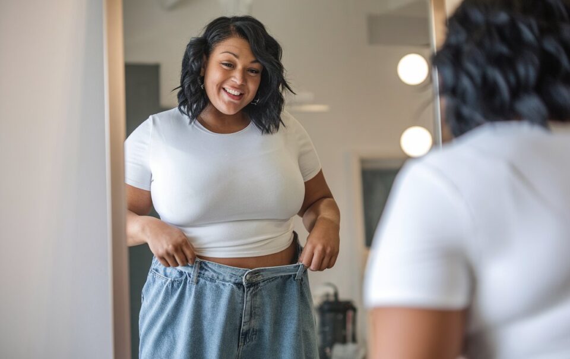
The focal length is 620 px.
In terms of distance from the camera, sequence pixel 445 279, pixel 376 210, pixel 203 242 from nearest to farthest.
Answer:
pixel 445 279 < pixel 203 242 < pixel 376 210

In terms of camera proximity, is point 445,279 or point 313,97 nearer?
point 445,279

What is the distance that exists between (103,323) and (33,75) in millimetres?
567

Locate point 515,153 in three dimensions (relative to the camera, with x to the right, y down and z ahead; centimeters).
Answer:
(19, -2, 51)

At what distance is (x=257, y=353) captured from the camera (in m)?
1.27

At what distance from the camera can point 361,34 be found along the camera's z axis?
1505 mm

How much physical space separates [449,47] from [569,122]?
0.43 ft

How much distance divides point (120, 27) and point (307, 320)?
0.76 meters

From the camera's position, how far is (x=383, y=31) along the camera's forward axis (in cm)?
153

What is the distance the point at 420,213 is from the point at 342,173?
0.96m

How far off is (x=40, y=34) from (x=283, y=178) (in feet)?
2.06

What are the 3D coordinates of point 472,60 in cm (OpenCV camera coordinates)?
(18, -11, 58)

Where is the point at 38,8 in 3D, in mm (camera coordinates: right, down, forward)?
(-546, -380, 1367)

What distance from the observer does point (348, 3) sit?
1498 mm

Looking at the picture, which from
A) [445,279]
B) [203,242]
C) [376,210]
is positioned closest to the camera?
[445,279]

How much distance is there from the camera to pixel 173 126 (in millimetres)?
1308

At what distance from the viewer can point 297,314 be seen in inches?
52.2

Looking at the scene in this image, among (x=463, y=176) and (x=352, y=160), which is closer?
(x=463, y=176)

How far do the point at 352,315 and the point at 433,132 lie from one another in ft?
1.68

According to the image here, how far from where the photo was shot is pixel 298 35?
1.42m

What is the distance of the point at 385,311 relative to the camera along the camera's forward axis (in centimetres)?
51

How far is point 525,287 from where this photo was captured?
19.2 inches

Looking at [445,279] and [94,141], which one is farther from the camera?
[94,141]
